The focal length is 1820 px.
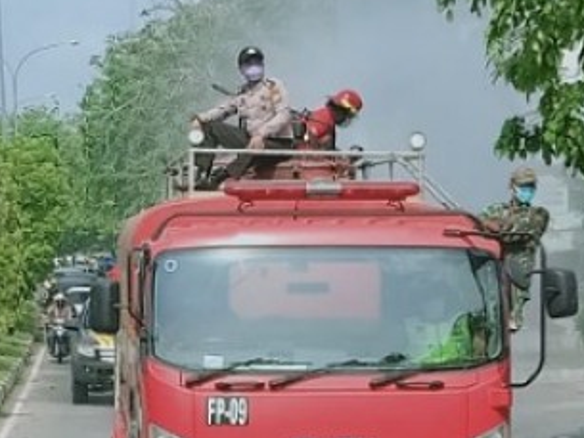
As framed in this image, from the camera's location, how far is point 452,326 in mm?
8802

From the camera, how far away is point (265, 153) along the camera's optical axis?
1083 centimetres

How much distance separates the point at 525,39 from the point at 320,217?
2887 millimetres

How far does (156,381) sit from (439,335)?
1382mm

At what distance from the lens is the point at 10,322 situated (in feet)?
105

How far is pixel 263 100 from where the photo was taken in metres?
12.4

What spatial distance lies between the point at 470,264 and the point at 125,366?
2571 mm

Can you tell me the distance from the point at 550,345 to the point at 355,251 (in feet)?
91.2

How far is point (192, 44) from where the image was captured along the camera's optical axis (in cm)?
4145

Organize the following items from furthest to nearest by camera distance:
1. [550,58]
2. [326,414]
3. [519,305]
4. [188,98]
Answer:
[188,98]
[519,305]
[550,58]
[326,414]

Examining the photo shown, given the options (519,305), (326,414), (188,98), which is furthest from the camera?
(188,98)

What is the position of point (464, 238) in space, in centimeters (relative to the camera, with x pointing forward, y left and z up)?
(899, -85, -9)

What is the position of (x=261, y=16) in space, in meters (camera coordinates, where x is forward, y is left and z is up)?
(41.57, 0.70, 4.60)

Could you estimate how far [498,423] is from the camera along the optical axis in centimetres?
855

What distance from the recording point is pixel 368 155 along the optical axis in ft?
36.0

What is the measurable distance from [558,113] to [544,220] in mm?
5494

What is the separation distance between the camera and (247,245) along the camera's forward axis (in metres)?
8.88

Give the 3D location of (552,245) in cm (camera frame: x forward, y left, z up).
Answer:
(4616, -655, -68)

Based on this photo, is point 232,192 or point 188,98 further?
point 188,98

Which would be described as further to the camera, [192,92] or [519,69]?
[192,92]

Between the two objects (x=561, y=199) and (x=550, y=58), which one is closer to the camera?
(x=550, y=58)

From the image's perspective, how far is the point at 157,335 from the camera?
28.7 ft

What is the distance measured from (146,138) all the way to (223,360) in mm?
34864
